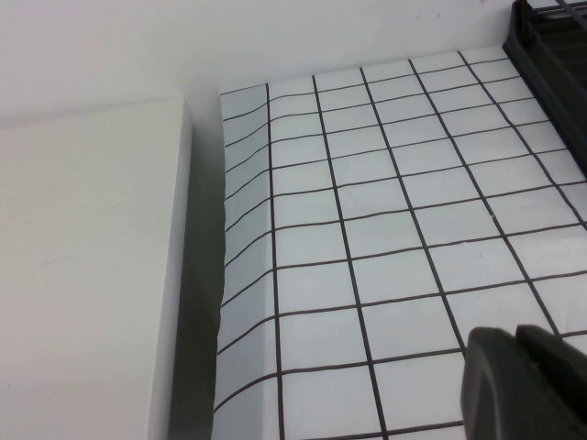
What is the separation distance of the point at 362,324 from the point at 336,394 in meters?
0.057

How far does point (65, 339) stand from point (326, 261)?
0.195 meters

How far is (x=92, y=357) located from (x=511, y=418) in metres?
0.345

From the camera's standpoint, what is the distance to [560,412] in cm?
8.2

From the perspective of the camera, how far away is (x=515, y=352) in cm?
9.9

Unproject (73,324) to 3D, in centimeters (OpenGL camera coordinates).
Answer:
(-15.3, -6.9, -40.1)

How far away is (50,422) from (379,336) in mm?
213

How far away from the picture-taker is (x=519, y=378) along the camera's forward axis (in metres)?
0.091

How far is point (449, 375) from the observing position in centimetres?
34.8

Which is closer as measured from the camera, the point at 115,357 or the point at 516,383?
the point at 516,383

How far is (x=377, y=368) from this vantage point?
0.359 metres

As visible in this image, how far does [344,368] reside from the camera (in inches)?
14.22

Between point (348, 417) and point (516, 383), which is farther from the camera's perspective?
point (348, 417)

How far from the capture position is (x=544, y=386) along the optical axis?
3.48 inches

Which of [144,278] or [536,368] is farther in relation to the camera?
[144,278]

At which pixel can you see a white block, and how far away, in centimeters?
(83, 276), 43.7 centimeters

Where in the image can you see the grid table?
[385, 230]

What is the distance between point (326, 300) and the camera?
399 millimetres

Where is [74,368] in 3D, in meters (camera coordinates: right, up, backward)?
(-0.141, -0.094, -0.371)
